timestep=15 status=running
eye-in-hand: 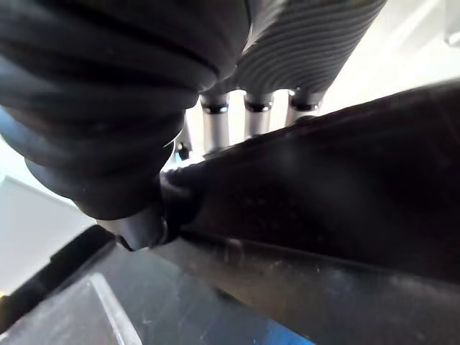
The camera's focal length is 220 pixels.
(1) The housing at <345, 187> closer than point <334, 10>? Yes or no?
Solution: yes
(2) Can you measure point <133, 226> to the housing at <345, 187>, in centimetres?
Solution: Around 7.5 centimeters.
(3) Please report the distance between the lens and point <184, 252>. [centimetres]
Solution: Looks like 8.9 centimeters.
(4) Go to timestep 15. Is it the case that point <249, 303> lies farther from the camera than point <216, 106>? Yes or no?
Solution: no
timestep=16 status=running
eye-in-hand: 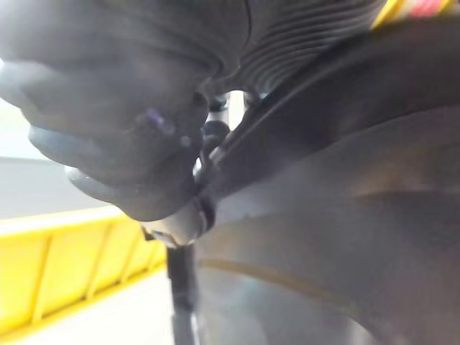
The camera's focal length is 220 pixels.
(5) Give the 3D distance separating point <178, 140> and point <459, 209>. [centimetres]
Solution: I'd say 9.6 centimeters.
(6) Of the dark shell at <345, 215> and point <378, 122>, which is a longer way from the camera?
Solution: The dark shell at <345, 215> sits farther back.
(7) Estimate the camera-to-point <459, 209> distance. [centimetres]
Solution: It's roughly 7.0 centimeters from the lens.
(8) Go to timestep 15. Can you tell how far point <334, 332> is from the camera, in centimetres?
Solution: About 6.7 centimeters.
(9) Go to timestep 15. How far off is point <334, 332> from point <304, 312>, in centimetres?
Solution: Straight line: 1.0 centimeters.
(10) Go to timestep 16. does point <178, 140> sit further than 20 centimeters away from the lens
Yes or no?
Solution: no
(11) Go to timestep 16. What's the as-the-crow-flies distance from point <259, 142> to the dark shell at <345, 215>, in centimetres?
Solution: Around 5.6 centimeters.
